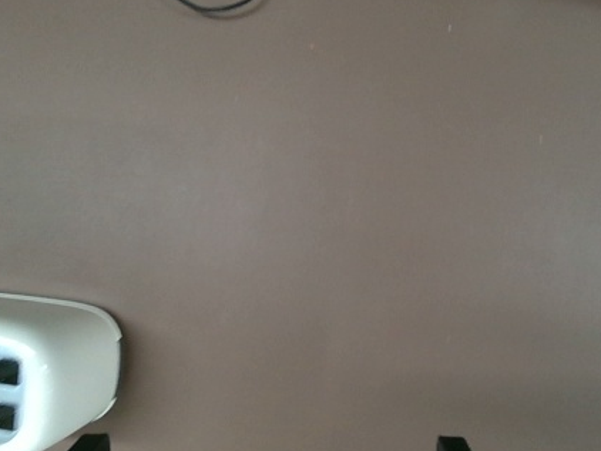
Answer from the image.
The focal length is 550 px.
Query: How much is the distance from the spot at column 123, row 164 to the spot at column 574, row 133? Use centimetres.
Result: 51.2cm
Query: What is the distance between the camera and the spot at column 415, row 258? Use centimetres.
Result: 61.8cm
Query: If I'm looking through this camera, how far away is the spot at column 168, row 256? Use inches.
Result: 25.3in
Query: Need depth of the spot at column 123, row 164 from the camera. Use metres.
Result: 0.651m
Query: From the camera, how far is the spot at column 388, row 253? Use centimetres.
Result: 62.1cm
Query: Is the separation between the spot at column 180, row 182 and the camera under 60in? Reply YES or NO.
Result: YES
